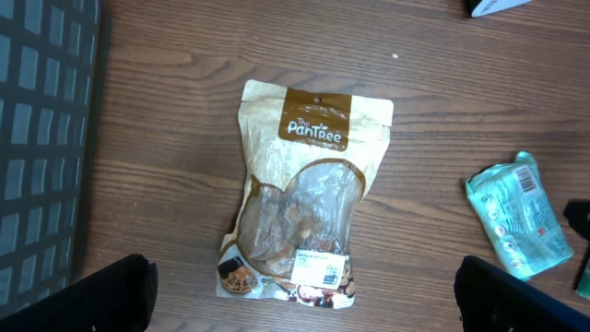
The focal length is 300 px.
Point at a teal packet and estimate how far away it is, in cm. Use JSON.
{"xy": [507, 196], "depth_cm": 31.9}
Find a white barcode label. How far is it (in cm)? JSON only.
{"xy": [318, 267], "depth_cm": 29.5}
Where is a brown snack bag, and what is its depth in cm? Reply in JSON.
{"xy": [316, 134], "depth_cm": 29.7}
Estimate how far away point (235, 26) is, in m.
0.320
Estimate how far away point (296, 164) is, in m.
0.294
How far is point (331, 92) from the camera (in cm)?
32.8
